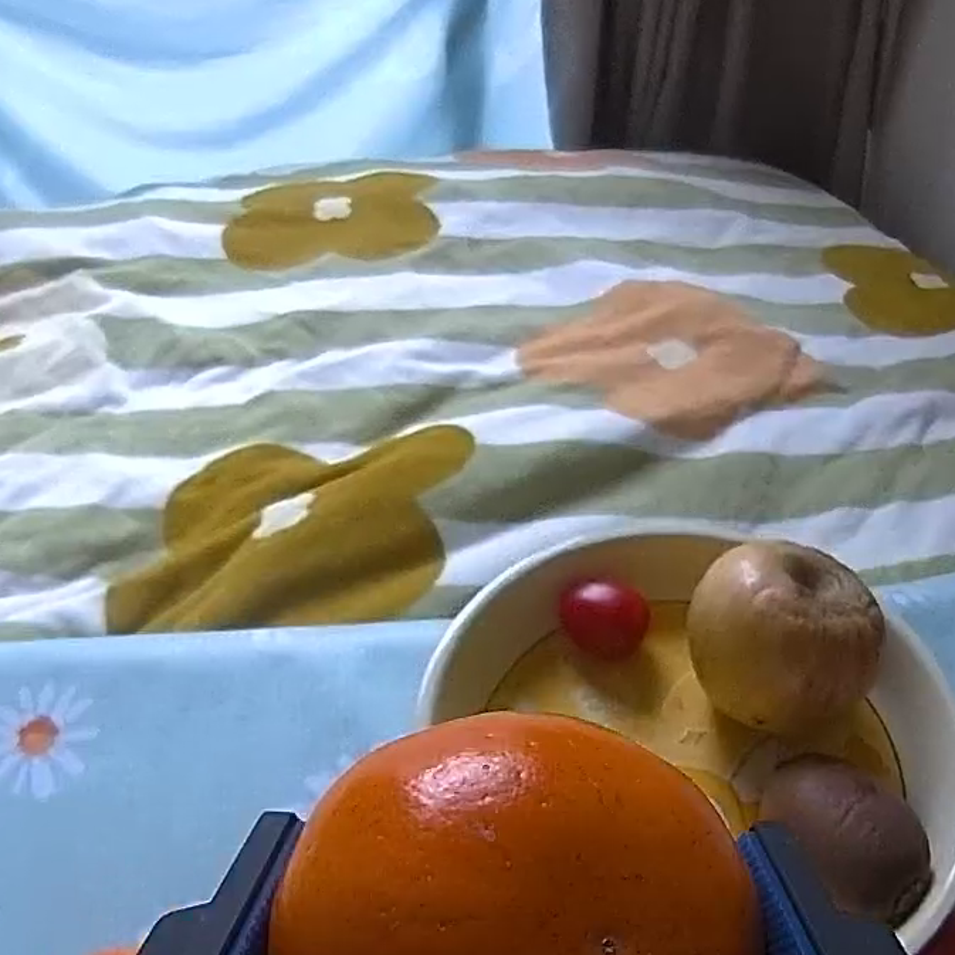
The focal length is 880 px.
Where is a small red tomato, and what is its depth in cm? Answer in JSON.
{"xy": [600, 615], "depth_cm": 32.9}
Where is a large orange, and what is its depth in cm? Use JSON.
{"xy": [514, 954], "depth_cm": 7.8}
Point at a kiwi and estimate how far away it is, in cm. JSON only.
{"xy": [860, 832], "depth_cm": 25.5}
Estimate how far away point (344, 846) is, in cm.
8.7
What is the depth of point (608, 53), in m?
1.212
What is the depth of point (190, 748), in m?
0.312
